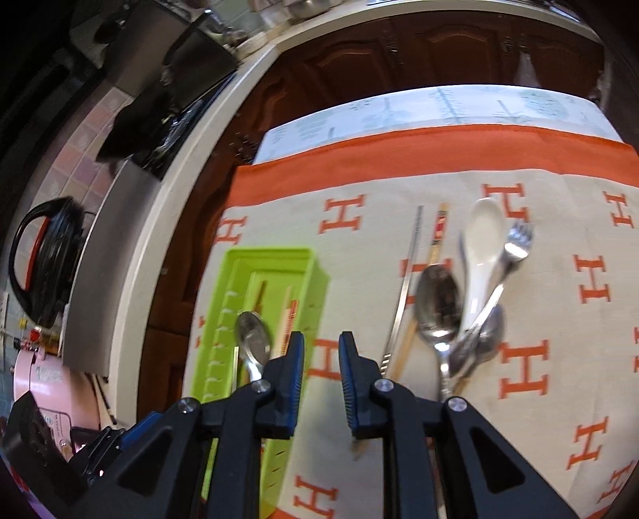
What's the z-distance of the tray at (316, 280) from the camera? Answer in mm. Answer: approximately 214 mm
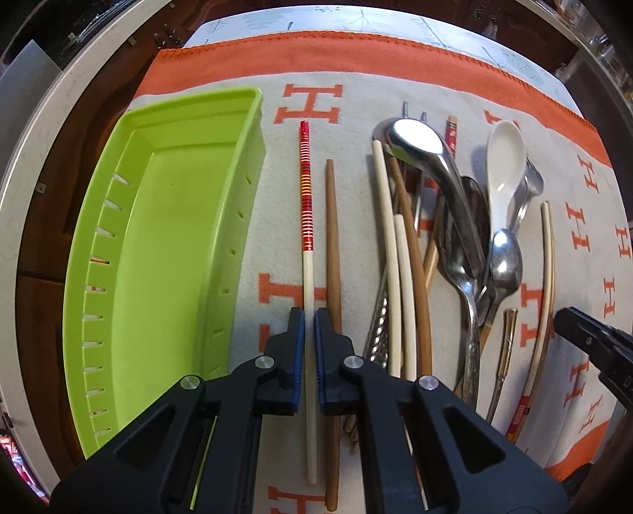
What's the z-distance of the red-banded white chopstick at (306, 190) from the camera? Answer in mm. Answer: approximately 127 mm
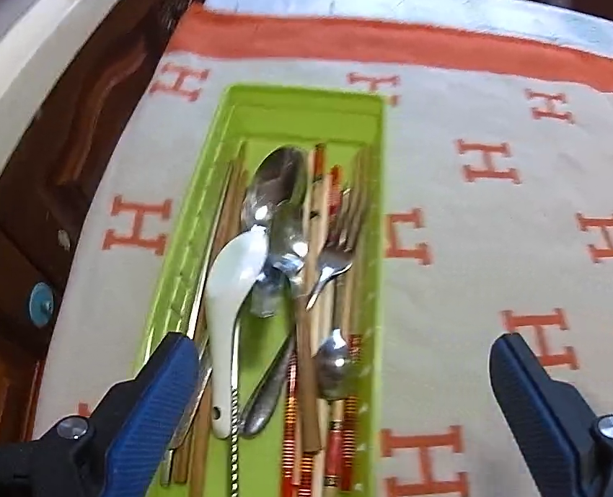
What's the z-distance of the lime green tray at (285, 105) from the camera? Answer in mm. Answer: approximately 318 mm
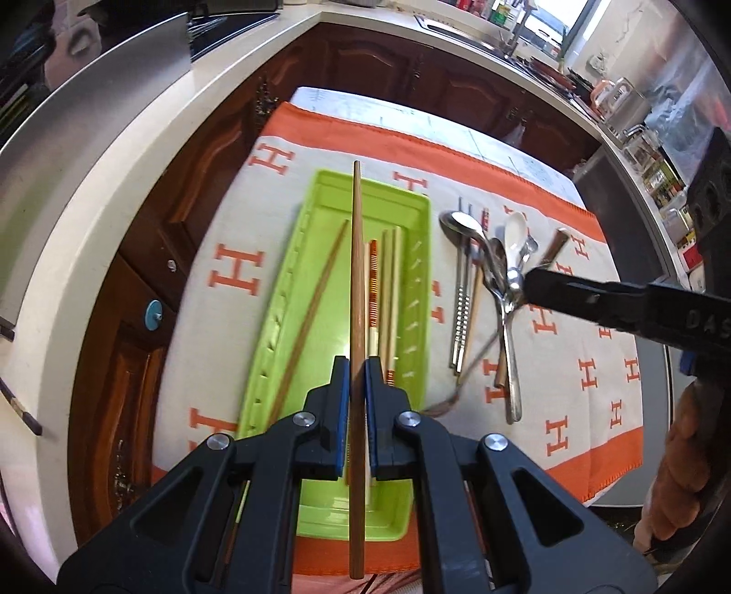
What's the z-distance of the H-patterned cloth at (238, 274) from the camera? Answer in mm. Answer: approximately 238 mm
